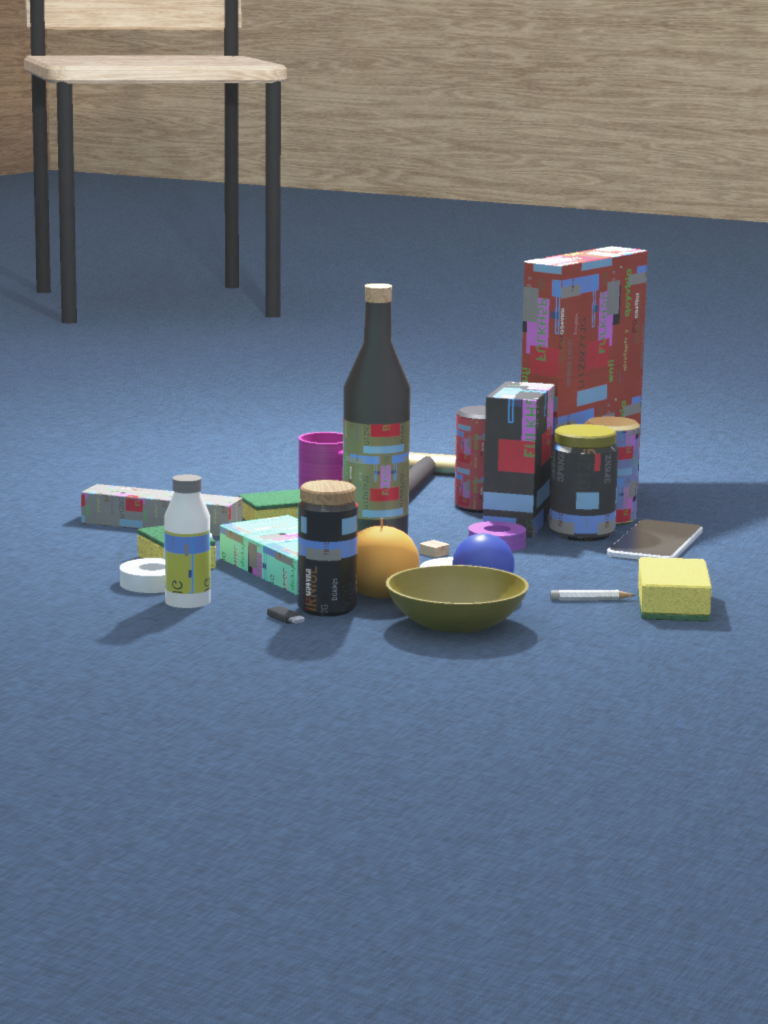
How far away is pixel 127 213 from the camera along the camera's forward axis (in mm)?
5796

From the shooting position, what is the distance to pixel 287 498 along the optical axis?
269.5cm

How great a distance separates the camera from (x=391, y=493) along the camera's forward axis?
2545 mm

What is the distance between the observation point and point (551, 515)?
2.641 m

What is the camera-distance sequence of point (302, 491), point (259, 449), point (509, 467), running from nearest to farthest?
point (302, 491) < point (509, 467) < point (259, 449)

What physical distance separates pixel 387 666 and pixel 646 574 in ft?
1.120

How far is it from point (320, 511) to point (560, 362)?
20.76 inches

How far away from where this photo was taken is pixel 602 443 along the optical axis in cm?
259.8

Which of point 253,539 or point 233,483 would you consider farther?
point 233,483

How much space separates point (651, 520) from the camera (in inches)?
106.00

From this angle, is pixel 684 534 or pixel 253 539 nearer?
pixel 253 539

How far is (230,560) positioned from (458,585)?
295mm

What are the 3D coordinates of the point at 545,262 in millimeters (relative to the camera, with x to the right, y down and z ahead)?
(193, -298, 2687)

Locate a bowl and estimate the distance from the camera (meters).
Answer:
(457, 589), 2.347 meters

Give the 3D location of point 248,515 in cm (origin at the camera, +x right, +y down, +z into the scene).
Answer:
(-16.2, 0.4, 268.4)

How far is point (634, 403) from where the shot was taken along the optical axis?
2.843m

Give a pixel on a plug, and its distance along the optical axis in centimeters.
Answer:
(285, 615), 228.7 centimeters

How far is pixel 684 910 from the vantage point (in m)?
1.615

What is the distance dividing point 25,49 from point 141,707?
5.023 m
